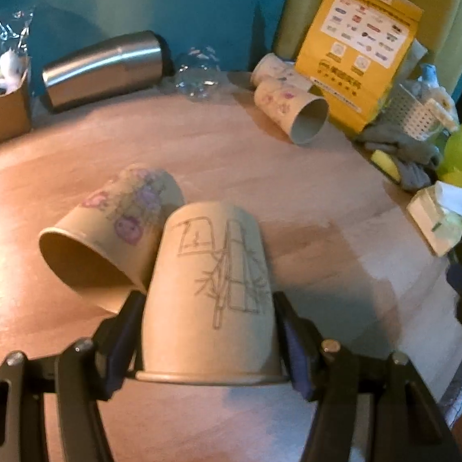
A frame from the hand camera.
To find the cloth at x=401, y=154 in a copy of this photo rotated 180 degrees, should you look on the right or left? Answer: left
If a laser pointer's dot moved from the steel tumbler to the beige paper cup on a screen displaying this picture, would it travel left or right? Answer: right
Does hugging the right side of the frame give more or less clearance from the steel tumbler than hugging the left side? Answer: more
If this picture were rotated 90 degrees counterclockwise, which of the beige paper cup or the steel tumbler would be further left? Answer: the steel tumbler
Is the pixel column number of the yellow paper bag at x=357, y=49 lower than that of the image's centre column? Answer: no
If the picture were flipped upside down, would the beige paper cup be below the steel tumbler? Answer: no
